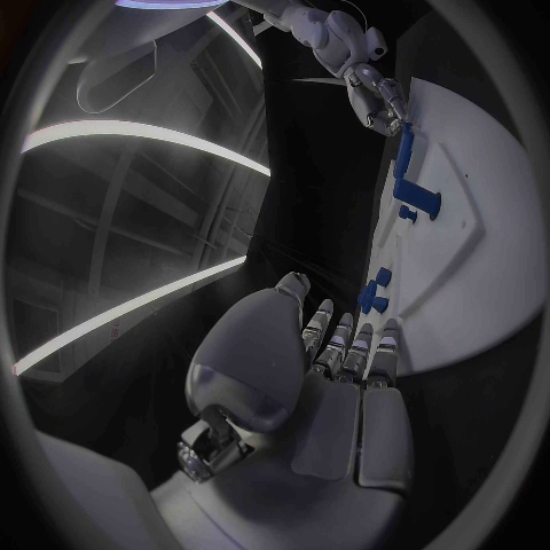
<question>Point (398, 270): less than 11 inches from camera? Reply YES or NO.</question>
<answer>YES.</answer>
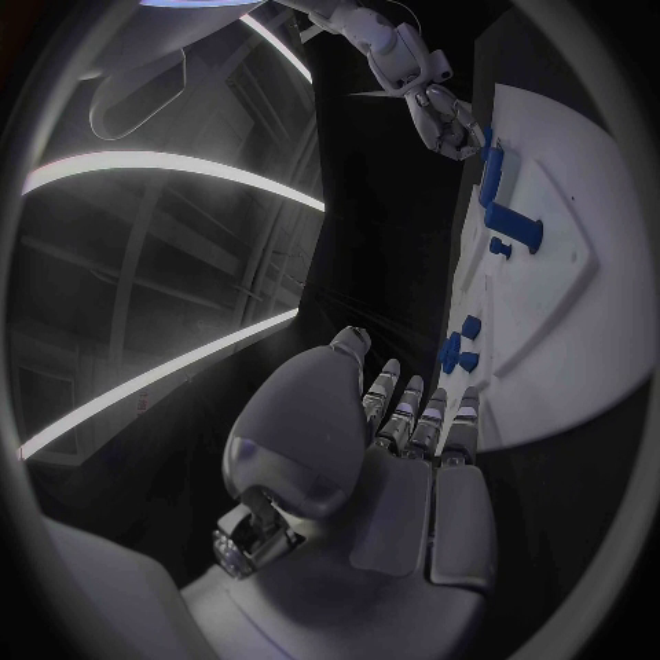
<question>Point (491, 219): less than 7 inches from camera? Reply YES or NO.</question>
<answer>YES.</answer>
